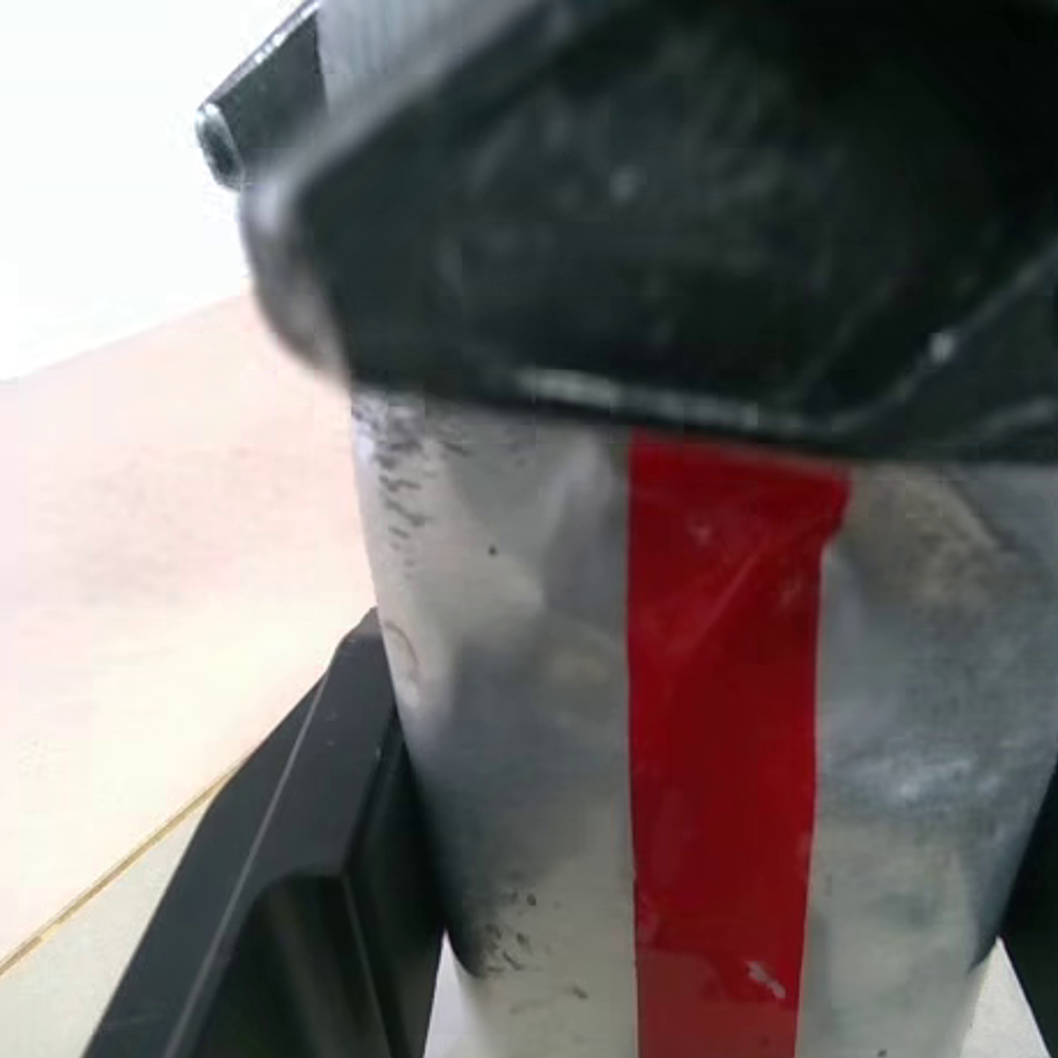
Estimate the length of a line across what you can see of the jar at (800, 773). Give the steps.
Actual size ≈ 4.4 cm
Endpoints: (407, 741), (1040, 794)
Size in pixels = √((1040 - 407)² + (794 - 741)²) = 635 px
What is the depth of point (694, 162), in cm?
5.5
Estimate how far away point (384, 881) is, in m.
0.061
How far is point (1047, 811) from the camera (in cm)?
6.7
